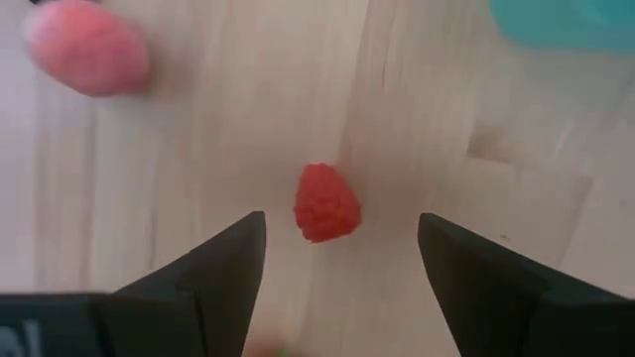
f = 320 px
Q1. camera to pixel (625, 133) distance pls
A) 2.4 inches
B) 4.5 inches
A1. B

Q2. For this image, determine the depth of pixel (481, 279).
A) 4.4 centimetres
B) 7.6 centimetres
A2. B

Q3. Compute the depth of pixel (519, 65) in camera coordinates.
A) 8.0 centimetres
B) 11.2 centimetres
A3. B

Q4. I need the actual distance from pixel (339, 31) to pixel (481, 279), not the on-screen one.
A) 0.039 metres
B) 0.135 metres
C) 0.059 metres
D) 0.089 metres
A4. D

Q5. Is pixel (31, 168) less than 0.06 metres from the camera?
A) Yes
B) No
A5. B

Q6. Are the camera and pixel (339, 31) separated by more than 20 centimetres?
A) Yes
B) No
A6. B

